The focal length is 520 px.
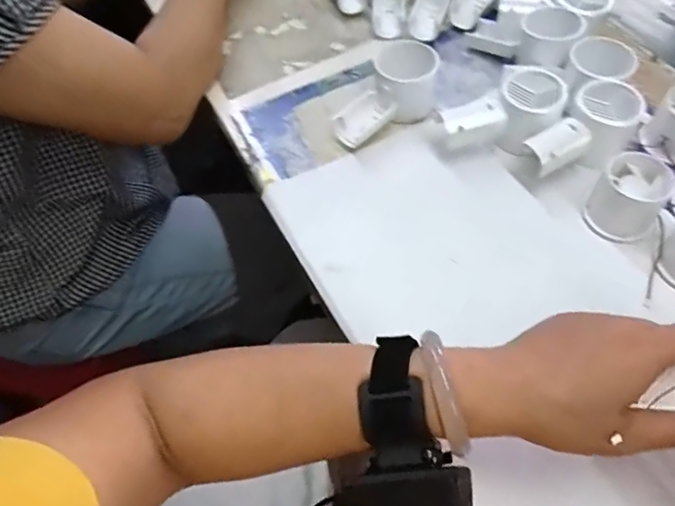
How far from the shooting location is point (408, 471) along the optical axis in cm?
28.6

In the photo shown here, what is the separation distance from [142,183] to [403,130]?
0.34m

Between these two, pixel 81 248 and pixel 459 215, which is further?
pixel 81 248

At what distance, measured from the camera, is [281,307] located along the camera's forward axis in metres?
0.74

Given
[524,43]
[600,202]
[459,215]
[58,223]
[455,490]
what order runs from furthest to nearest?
[58,223]
[524,43]
[459,215]
[600,202]
[455,490]

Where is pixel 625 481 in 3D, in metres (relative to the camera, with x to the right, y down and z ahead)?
(0.196, 0.156, 0.340)

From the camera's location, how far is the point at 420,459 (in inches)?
11.19

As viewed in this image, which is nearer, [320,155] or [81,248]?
[320,155]

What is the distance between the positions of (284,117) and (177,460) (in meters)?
0.34

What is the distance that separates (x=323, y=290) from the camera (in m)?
0.43

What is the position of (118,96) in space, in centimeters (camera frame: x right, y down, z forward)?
(-19.2, -13.8, 47.2)

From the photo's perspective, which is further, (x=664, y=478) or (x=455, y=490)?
(x=664, y=478)

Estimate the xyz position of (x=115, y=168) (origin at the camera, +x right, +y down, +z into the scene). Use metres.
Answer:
(-0.250, -0.096, 0.605)

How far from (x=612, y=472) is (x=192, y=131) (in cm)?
79.7

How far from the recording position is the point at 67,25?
0.42m

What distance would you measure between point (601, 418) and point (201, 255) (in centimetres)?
50.2

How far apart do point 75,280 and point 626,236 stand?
570 millimetres

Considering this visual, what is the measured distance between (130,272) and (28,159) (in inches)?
6.70

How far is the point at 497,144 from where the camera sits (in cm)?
47.8

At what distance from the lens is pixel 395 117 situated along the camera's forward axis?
492 millimetres

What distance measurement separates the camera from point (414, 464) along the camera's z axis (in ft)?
0.93

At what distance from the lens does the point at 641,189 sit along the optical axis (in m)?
0.40

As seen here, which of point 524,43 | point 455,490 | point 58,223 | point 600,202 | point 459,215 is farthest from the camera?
point 58,223
